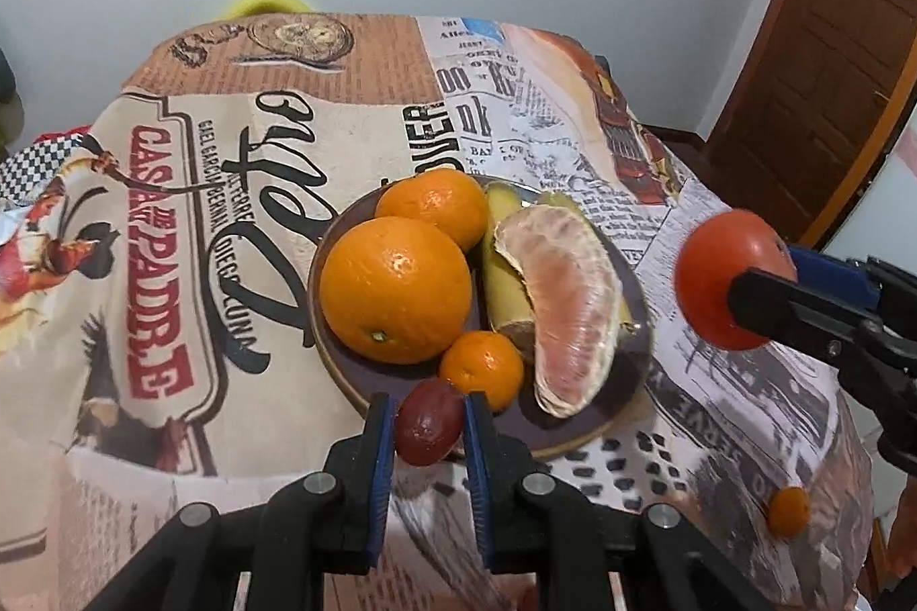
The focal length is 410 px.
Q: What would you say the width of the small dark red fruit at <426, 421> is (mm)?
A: That'd be about 20 mm.
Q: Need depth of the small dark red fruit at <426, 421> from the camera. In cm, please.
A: I'd say 11.2 cm.
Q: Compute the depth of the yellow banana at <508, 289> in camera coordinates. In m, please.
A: I'd estimate 0.200 m.
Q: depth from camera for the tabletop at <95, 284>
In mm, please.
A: Somewhere near 182 mm.
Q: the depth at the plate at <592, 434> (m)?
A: Depth: 0.173 m.
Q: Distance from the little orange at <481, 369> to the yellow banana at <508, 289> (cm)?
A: It's about 4.8 cm.
